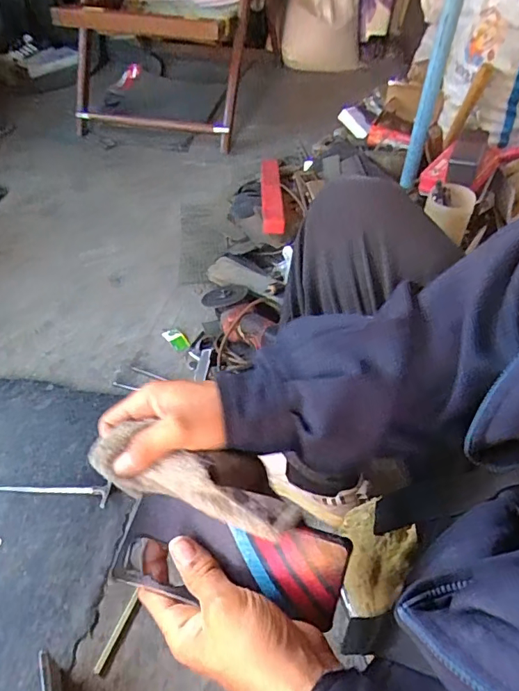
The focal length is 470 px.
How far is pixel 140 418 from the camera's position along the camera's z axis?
376 mm

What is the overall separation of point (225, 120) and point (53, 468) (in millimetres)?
960

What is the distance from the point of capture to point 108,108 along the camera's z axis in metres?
1.46

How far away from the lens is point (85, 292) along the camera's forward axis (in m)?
1.09

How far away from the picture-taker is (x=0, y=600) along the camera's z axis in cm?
65.5

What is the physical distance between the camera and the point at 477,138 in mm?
796

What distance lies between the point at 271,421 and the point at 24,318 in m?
0.85

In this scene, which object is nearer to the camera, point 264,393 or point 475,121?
point 264,393

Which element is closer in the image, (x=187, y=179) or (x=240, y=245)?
(x=240, y=245)

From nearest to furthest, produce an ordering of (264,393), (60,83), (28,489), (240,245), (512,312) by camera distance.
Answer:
(512,312) → (264,393) → (28,489) → (240,245) → (60,83)

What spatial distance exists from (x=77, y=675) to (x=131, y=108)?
144.0 cm

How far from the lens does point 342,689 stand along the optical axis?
273 mm

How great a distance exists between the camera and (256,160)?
1.28 metres

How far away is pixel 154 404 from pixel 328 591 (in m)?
0.18

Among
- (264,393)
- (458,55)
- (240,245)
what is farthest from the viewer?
(240,245)

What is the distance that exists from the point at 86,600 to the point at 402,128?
1059 mm

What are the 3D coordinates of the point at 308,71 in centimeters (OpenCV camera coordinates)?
(13.9, -77.8, 134.5)

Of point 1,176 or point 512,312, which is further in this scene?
point 1,176

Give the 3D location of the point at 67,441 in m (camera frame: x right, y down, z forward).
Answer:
(-0.334, 0.168, 0.828)

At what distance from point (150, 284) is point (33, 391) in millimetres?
351

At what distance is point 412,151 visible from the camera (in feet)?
2.94

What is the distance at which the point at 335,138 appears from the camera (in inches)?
48.31

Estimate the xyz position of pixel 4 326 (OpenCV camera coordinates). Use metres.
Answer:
(-0.539, -0.040, 1.001)
